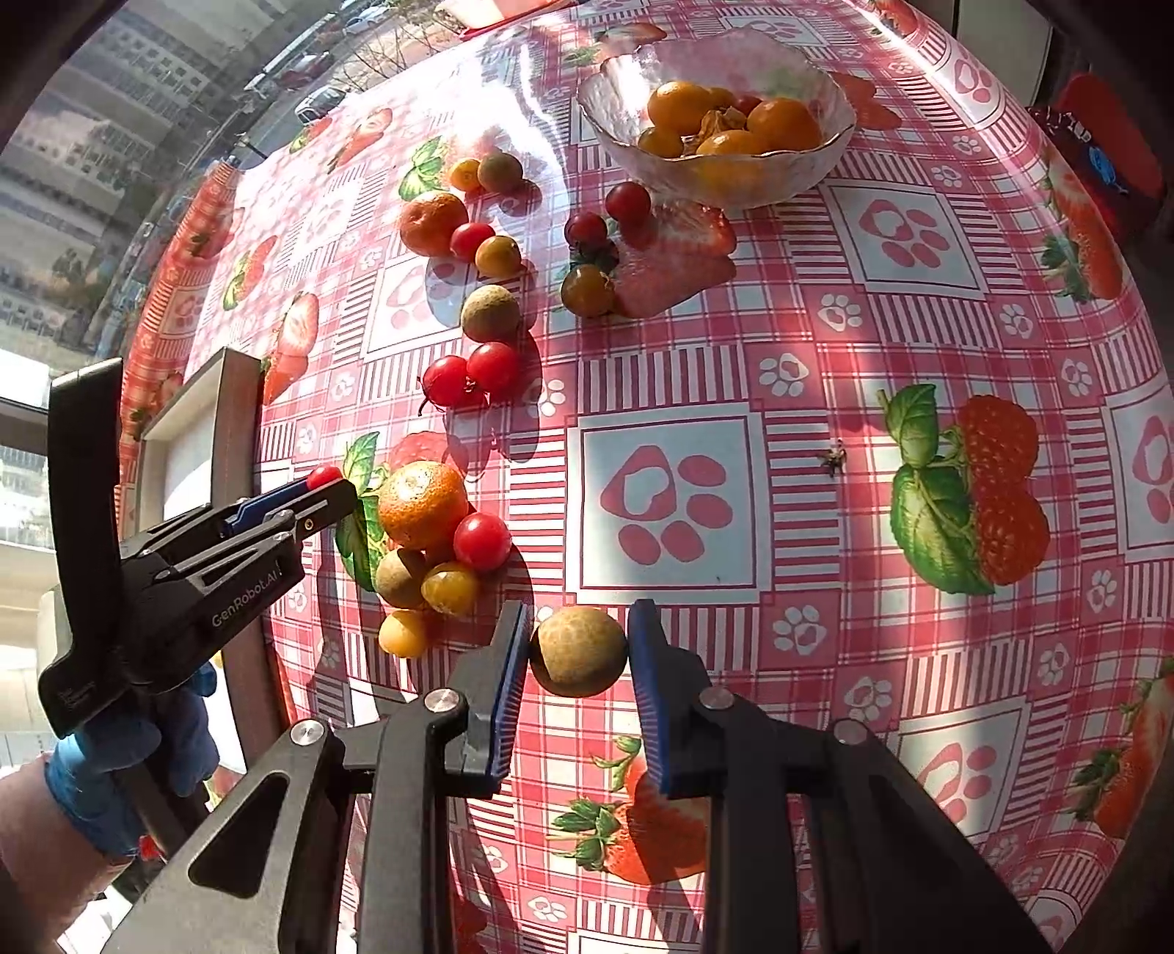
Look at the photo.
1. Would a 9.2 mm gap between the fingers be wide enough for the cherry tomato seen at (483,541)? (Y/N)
N
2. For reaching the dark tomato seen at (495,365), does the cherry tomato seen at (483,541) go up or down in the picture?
up
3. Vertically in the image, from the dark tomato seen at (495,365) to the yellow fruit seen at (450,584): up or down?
down
